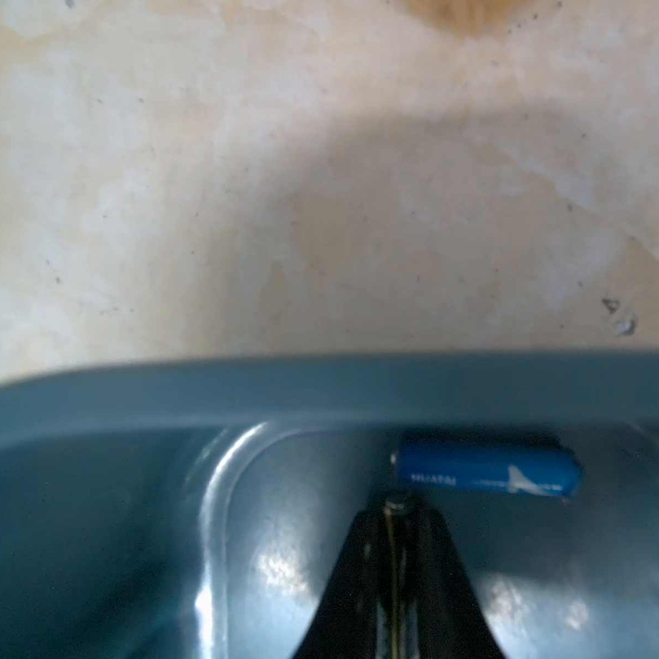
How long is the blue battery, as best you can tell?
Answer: approximately 41 mm
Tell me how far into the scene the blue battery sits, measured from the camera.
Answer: approximately 84 mm
